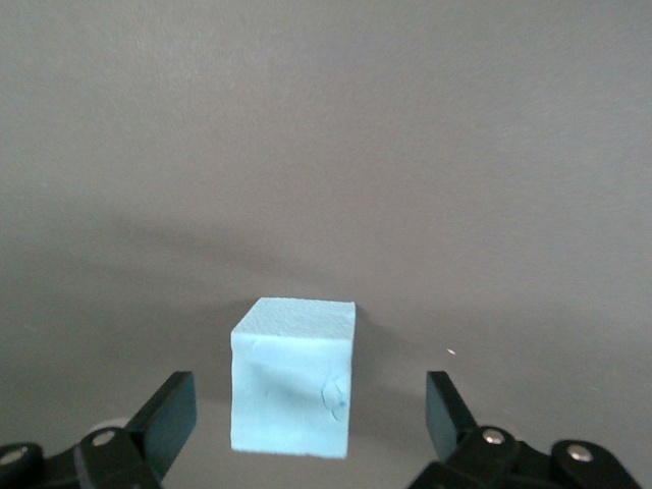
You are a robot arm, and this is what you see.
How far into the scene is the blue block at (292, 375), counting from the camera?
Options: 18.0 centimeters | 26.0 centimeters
18.0 centimeters
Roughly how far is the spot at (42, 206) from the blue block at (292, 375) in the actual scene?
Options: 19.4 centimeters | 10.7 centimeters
19.4 centimeters
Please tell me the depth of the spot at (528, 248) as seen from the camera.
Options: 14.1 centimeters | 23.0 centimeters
23.0 centimeters
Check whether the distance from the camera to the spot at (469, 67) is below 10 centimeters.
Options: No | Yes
No
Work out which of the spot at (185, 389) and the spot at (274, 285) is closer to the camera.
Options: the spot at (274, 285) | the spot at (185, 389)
the spot at (185, 389)
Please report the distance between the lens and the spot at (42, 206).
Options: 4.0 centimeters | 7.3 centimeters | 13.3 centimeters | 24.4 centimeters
24.4 centimeters
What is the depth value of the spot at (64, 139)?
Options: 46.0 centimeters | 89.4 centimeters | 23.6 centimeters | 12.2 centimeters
23.6 centimeters
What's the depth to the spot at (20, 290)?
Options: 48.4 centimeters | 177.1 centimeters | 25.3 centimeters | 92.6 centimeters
25.3 centimeters
